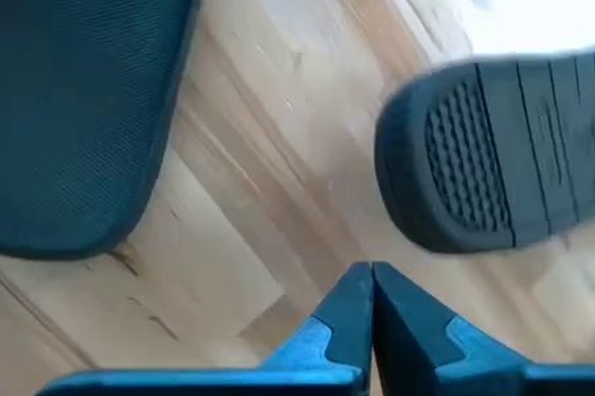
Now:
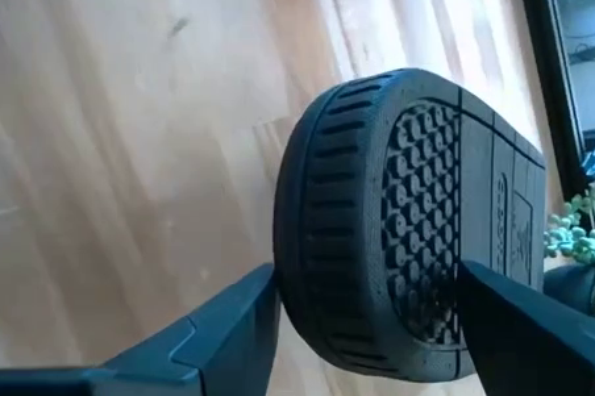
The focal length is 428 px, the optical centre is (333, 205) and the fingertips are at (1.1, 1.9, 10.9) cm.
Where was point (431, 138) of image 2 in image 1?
[458, 111]
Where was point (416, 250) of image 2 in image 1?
[461, 181]
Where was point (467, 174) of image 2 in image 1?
[496, 118]
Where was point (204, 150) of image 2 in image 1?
[338, 133]
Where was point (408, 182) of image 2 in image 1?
[446, 144]
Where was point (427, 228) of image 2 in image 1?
[467, 165]
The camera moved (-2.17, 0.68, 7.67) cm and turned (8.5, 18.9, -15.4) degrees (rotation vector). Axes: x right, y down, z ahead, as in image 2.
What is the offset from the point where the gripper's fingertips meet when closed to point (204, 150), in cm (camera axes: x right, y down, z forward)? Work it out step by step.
Same point in image 1: (338, 133)
Lens distortion: small
Without the rotation = (338, 133) rotated by (-8.5, -18.9, 15.4) degrees = (206, 180)
Disparity in y = 180 - 150 = 30 px
Pixels from centre = 180 - 205 = -25 px
Depth = (focal length * move down - pixels from centre * move ahead) / disparity = (428 * 0.68 - (-25) * 7.67) / 30 = (291.04 - (-191.75)) / 30 = 482.79 / 30 = 16.1 cm
Right of the camera = (x - centre x) * depth / focal length = (204 - 333) * 16.1 / 428 = -4.9 cm
Down from the camera = (y - centre y) * depth / focal length = (150 - 205) * 16.1 / 428 = -2.1 cm
From the fingertips = (right, down, depth) - fingertips = (-4.9, -2.1, 16.1) - (1.1, 1.9, 10.9) = (-6.0, -4.0, 5.2) cm
Between the fingers? no
